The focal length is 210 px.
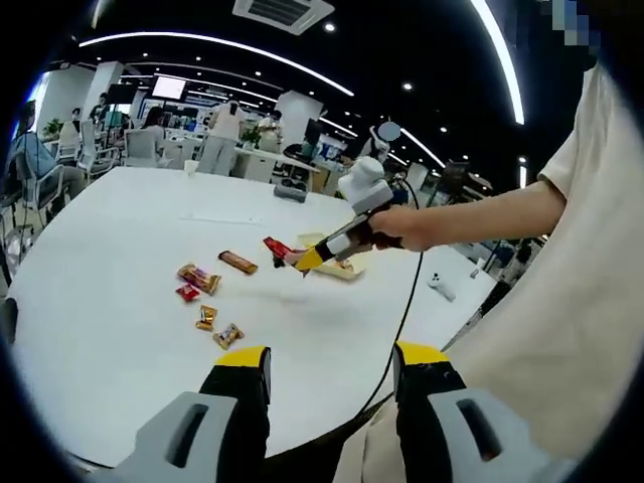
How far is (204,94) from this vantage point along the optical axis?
413.4 cm

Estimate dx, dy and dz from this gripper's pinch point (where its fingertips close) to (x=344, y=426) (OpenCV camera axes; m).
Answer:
(0.024, 0.179, 0.078)

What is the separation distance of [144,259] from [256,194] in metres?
0.668

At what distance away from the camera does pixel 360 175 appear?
0.974ft

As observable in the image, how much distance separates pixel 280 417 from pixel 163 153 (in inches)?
98.05

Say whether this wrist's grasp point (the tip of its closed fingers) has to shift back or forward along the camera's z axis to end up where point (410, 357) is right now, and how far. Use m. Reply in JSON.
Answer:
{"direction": "back", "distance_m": 0.037}

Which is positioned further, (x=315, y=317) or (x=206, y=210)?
(x=206, y=210)

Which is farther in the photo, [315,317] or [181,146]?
[181,146]

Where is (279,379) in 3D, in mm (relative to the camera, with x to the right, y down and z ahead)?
(-65, 175, 239)

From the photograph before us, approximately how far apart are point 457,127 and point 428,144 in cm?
137.4

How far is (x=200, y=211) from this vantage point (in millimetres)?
571

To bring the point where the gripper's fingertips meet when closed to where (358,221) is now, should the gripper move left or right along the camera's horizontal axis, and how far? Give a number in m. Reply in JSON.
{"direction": "right", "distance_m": 0.047}

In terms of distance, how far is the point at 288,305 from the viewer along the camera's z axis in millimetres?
380

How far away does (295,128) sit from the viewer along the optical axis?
5.020 meters

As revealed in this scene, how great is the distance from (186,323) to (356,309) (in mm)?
334

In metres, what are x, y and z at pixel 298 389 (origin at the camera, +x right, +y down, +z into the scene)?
(-0.039, 0.188, 0.236)

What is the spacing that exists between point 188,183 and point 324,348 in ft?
2.791

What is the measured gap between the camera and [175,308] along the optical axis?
26.0 cm

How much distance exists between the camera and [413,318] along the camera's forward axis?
48.7cm

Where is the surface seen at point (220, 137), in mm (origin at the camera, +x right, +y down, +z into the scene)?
(-1207, -1242, 1959)

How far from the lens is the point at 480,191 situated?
4.789 m

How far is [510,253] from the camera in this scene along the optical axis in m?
3.093

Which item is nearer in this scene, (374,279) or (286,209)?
(374,279)

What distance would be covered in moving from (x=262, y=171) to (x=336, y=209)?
2.054 meters

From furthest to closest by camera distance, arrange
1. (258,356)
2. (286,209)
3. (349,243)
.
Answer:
1. (286,209)
2. (349,243)
3. (258,356)

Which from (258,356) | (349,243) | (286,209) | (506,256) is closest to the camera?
(258,356)

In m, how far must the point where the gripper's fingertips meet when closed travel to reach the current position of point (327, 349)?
0.226
